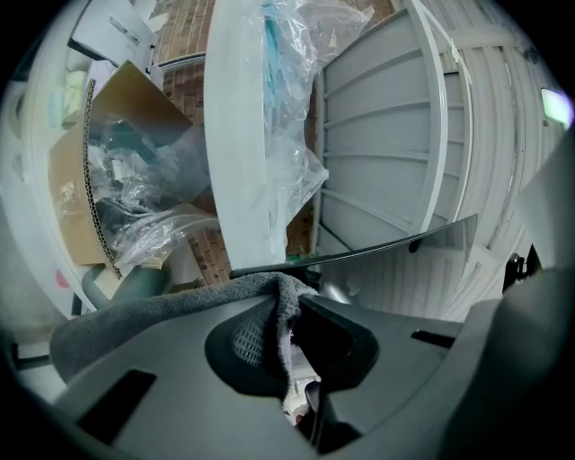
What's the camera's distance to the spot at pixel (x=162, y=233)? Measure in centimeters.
14.3cm or so.
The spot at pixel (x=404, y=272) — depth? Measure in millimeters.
Approximately 146mm.
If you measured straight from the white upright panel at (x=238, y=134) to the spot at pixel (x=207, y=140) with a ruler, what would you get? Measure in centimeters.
Looks like 2.7cm.
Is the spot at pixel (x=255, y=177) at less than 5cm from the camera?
no
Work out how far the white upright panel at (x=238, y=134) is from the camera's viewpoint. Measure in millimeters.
Around 101mm.
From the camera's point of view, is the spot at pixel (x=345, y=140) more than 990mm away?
no
